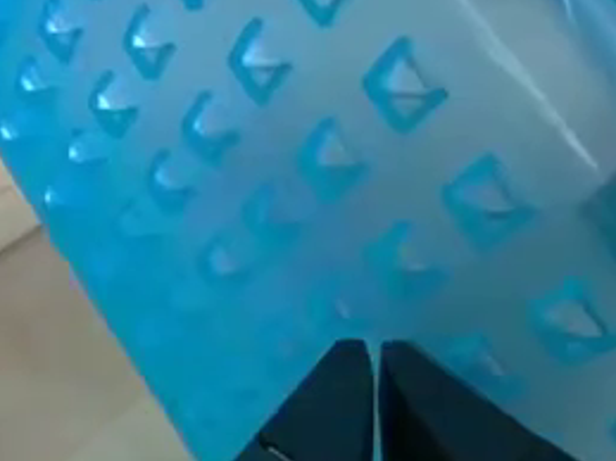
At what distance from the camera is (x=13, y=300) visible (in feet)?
0.710

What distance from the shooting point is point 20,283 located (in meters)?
0.220

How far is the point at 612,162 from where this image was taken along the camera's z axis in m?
0.097

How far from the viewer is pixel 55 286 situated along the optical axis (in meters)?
0.225

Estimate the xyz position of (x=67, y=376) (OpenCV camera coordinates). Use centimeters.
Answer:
(-6.7, 4.1, 21.2)

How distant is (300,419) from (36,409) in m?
0.147

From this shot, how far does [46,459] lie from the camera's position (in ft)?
0.652

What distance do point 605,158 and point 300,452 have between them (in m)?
0.054

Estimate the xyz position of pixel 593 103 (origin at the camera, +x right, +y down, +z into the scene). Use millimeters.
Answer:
(35, -16, 96)

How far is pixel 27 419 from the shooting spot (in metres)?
0.201

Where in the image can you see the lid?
[322, 269]

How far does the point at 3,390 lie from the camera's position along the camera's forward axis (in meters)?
0.203

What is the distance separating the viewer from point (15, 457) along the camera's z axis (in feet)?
0.641
